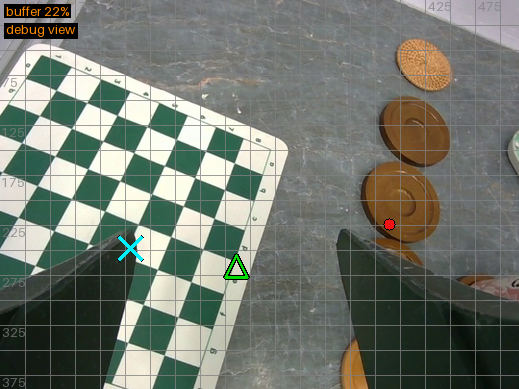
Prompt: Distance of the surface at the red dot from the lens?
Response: 0.446 meters

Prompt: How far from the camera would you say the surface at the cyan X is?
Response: 0.141 meters

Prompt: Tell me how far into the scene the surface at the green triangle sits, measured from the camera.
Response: 0.382 meters

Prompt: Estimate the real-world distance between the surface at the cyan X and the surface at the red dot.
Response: 0.373 meters

